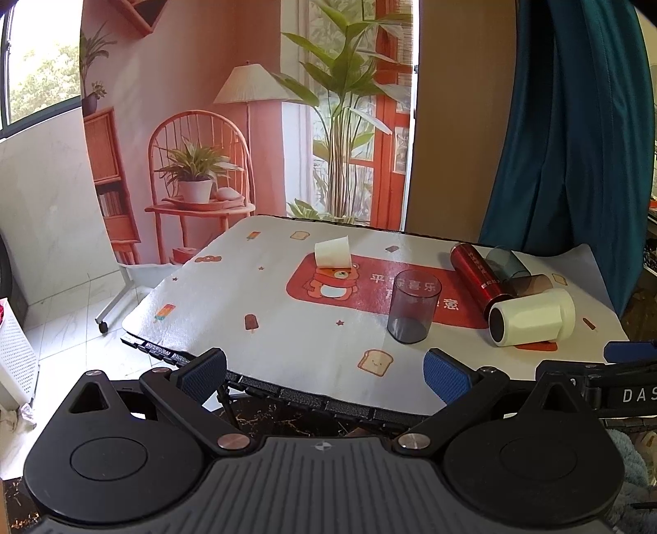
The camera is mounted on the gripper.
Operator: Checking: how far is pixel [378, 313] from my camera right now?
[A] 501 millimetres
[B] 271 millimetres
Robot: [A]
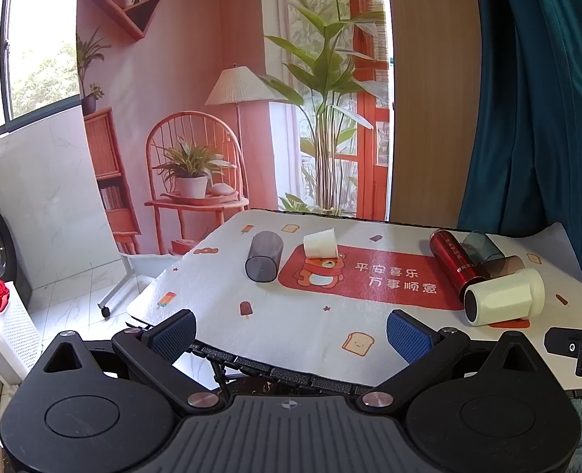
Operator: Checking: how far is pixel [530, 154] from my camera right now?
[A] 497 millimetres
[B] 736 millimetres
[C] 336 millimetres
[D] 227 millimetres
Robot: [A]
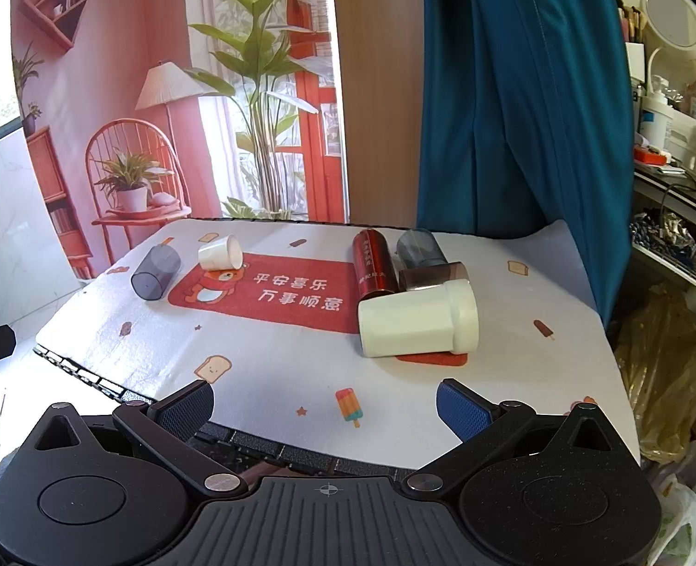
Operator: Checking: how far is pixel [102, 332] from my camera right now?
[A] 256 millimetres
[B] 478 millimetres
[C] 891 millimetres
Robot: [B]
